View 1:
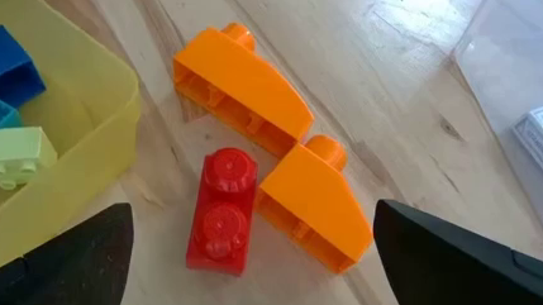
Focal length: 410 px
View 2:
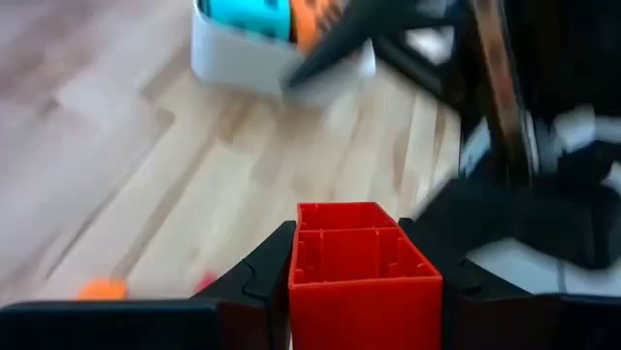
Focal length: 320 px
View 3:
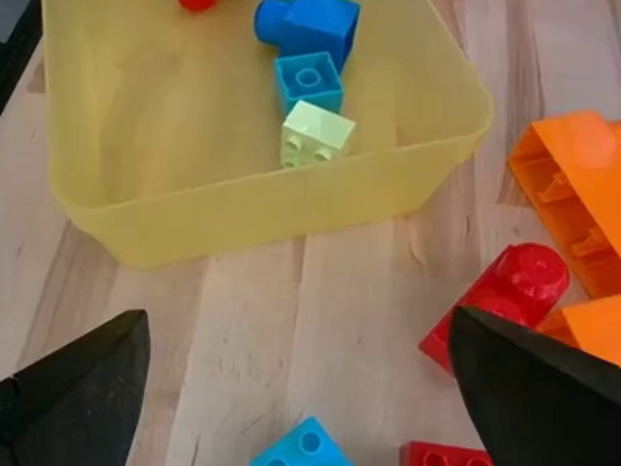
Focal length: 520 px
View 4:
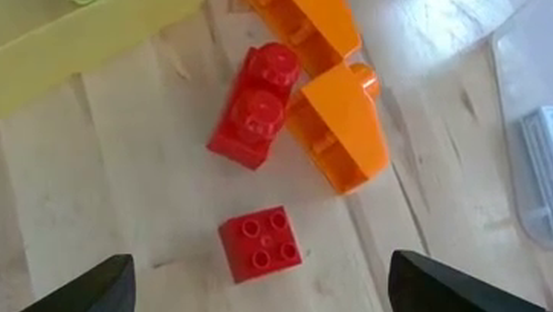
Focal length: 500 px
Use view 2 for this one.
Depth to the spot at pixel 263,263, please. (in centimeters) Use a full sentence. Seen from the camera, the spot at pixel 263,263 lies at a depth of 7.4 centimeters.
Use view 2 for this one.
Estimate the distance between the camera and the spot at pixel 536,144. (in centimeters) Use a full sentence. The camera's distance to the spot at pixel 536,144 comes out to 13.0 centimeters.
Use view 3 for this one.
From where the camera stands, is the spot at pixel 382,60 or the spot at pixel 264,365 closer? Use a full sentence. Depth-wise, of the spot at pixel 382,60 and the spot at pixel 264,365, the nearer is the spot at pixel 264,365.
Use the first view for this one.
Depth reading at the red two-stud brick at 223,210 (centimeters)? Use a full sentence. The estimated depth of the red two-stud brick at 223,210 from the camera is 20.3 centimeters.
